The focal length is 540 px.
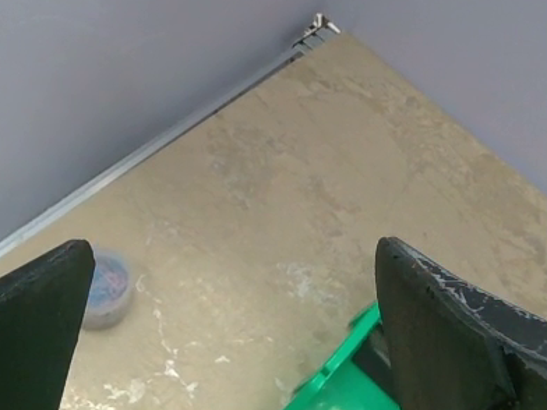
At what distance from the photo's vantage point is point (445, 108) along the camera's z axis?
2.480 ft

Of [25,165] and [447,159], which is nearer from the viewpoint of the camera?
[25,165]

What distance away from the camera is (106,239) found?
553mm

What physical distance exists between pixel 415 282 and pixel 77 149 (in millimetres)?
484

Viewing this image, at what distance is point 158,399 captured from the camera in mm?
495

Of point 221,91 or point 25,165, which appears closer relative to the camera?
point 25,165

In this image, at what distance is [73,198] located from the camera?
0.577 m

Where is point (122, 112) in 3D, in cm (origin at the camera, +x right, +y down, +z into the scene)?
(-15.7, -9.6, 55.4)

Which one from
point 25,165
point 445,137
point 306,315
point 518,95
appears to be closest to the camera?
point 25,165

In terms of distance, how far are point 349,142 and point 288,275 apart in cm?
20.3

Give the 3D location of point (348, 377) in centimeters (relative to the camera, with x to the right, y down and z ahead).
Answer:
(7.3, 16.7, 54.5)

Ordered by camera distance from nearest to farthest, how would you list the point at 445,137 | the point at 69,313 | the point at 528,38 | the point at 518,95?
the point at 69,313 → the point at 528,38 → the point at 518,95 → the point at 445,137

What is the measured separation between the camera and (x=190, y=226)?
1.908ft

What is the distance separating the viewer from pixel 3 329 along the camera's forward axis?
0.095 meters

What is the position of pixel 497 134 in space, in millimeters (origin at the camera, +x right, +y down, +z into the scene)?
(300, -95, 725)

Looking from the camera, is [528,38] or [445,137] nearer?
[528,38]

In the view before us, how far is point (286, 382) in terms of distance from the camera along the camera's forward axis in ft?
1.735

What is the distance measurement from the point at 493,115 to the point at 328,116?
21.9 centimetres

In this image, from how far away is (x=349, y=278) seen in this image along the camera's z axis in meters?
0.598

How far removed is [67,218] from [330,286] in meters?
0.283

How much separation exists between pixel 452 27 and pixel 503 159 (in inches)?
7.64

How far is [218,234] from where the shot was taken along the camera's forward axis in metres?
0.585

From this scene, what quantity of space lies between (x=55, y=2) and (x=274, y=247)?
331 millimetres
